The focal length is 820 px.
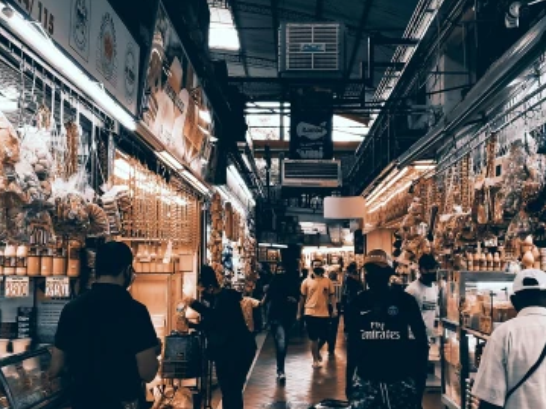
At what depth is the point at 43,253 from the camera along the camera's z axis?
6.51 metres

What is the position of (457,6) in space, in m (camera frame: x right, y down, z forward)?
(1.85, -1.98, 8.25)

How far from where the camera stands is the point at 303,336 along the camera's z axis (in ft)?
74.5

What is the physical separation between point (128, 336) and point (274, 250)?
34.5 m

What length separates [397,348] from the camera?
18.4ft

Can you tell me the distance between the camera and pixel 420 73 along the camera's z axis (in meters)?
12.1

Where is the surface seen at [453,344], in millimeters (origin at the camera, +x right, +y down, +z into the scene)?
(2062, 1595, 9239)

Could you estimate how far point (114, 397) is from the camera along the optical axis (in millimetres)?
4152

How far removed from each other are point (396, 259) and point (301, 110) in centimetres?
314

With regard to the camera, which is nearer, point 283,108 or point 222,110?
point 222,110

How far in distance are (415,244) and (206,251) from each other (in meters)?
4.15

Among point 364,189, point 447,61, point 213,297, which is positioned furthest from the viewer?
point 364,189

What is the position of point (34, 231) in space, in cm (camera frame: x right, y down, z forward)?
(-144, 17, 494)

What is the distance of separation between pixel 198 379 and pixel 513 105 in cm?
402

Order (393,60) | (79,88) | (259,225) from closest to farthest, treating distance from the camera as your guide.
(79,88), (393,60), (259,225)

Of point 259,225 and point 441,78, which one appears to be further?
point 259,225

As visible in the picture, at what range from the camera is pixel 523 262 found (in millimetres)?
6272

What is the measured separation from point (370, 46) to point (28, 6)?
7.45 m

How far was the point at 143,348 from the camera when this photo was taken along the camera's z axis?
4194mm

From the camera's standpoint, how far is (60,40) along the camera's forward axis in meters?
4.29

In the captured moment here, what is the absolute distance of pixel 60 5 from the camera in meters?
4.31

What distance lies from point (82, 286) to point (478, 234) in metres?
3.40

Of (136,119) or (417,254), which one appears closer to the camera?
(136,119)
